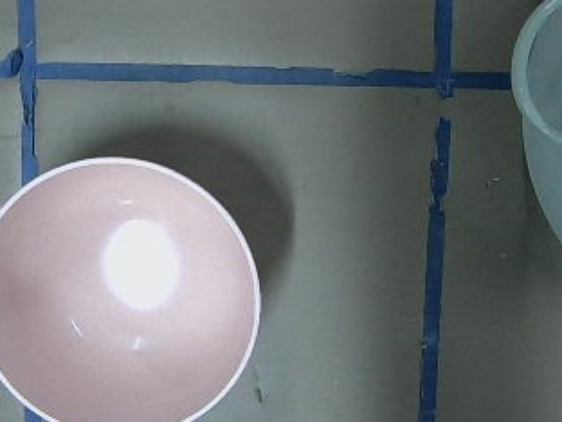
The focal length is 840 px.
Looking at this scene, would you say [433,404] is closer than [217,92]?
No

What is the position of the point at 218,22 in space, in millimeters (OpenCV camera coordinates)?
(-36, -108, 471)

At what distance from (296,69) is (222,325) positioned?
0.501ft

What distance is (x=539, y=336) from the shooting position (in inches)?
20.00

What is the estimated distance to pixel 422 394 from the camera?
0.517 m

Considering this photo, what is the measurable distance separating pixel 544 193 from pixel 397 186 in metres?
0.088

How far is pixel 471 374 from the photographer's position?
514 mm

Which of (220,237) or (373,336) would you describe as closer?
(220,237)

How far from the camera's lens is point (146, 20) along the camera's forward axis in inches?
18.56

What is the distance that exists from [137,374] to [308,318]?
105mm

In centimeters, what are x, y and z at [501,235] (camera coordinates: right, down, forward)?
(13.0, 1.4, 49.5)

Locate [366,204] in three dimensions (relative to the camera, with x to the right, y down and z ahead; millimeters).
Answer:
(50, -4, 492)

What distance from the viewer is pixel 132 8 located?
470 mm

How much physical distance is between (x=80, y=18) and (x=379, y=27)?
17.1 centimetres

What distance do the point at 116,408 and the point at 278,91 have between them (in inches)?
7.84

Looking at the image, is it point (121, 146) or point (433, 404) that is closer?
point (121, 146)

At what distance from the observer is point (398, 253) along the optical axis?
49.8cm

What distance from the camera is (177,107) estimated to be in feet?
1.581

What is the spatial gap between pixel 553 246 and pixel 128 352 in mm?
259

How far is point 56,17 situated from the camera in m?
0.472

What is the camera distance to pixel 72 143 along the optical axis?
488 mm
